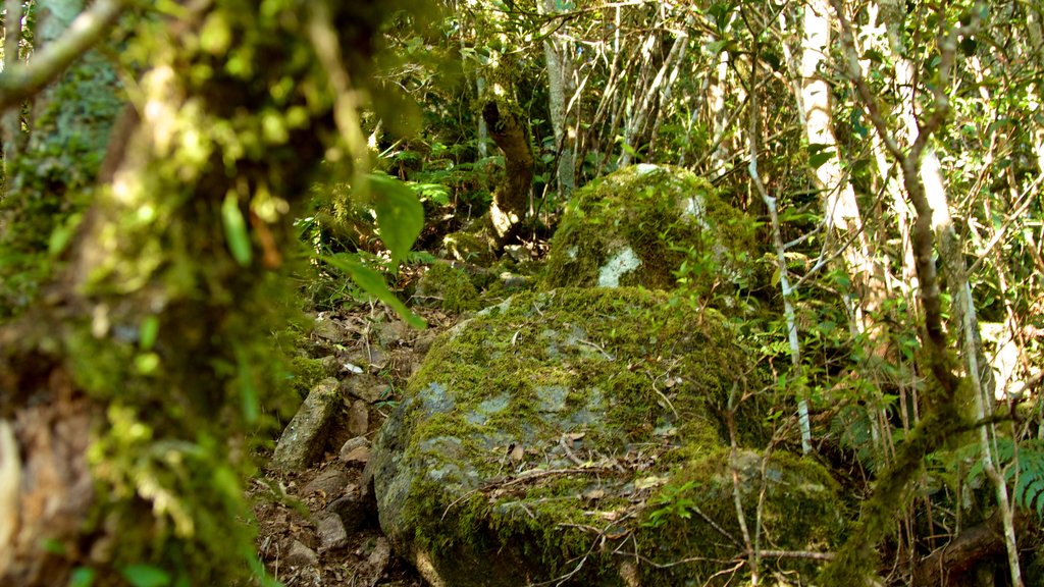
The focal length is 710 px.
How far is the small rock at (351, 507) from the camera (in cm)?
391.8
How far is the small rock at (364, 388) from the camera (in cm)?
514.1
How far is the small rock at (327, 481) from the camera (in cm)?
417.0
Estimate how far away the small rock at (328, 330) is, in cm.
585.5
